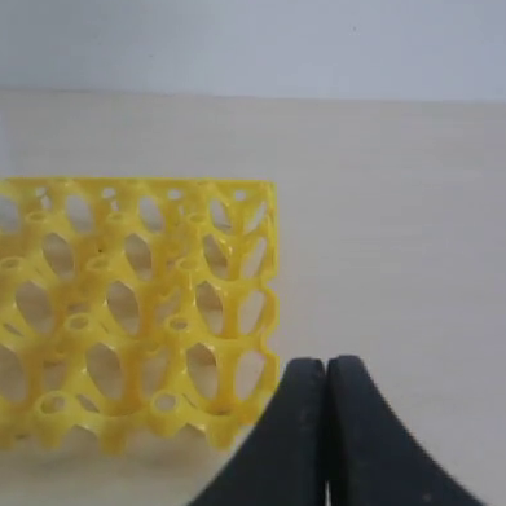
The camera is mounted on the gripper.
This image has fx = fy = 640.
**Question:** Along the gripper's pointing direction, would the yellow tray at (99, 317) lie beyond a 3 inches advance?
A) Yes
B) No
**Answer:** A)

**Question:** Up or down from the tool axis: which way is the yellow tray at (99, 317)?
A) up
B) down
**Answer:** B)

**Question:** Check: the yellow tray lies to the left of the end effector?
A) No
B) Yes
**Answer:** B)

